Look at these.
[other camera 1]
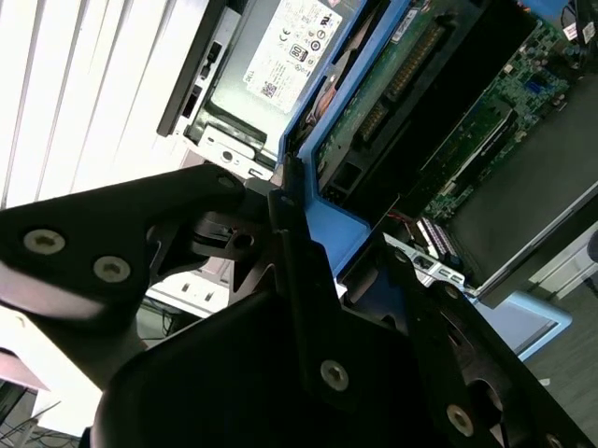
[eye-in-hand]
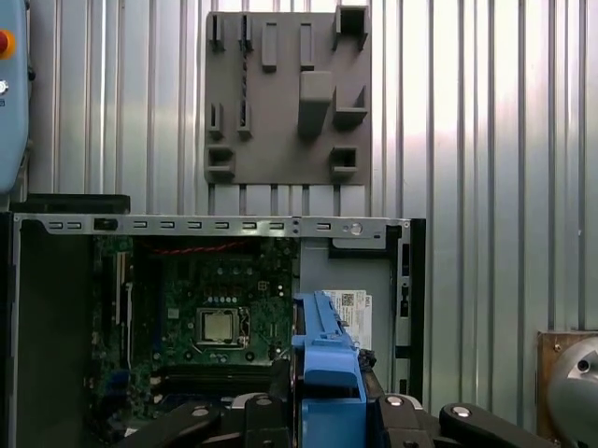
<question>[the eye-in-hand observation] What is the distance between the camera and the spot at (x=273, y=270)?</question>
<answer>about 17.8 inches</answer>
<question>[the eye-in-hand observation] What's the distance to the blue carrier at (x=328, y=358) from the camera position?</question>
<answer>about 4.8 inches</answer>
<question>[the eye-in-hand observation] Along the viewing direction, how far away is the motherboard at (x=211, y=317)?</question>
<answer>about 17.6 inches</answer>
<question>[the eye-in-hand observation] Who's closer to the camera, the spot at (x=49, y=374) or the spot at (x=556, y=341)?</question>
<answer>the spot at (x=49, y=374)</answer>
